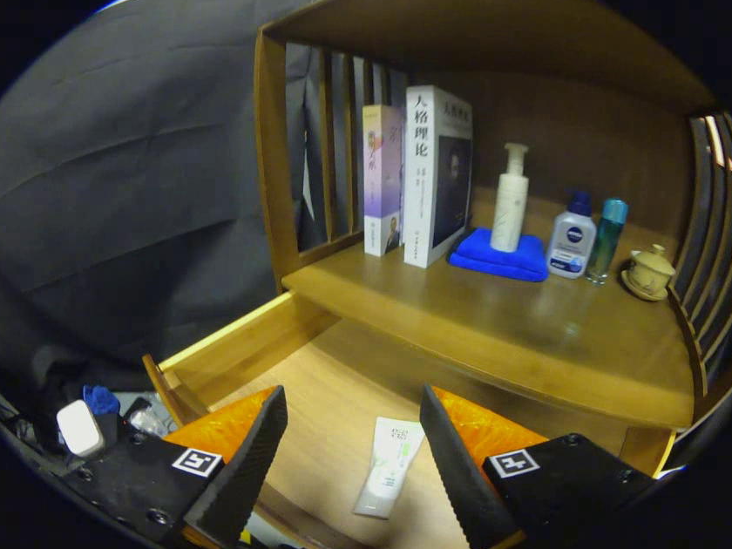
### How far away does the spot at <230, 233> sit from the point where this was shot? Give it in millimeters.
I'd estimate 791 millimeters.

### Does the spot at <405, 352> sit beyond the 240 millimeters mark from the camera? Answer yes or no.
yes

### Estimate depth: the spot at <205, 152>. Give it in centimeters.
It's about 65.7 centimeters away.

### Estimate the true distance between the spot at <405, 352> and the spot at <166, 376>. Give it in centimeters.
30.1 centimeters or so.

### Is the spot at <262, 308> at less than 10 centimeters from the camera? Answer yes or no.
no

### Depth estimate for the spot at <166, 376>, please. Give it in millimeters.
Roughly 222 millimeters.

